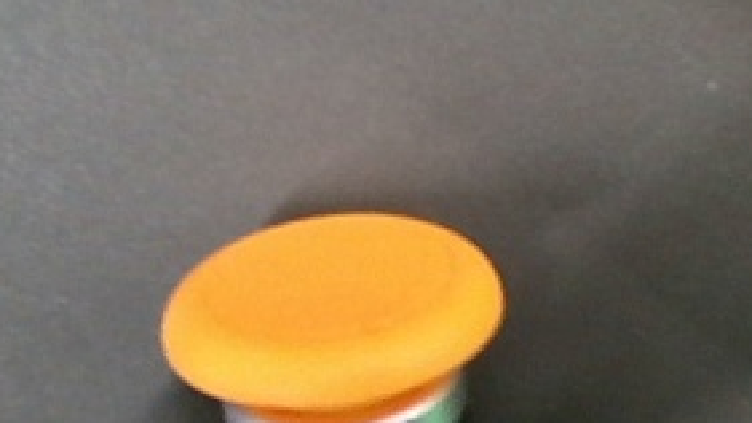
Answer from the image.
Query: What width must the gripper clear to close on the yellow button at (327,317)? (Unit: centimetres)
Result: 3.6 cm wide.
Query: How far back from the lens is the yellow button at (327,317)? (Unit: centimetres)
Result: 10.7 cm from the camera.
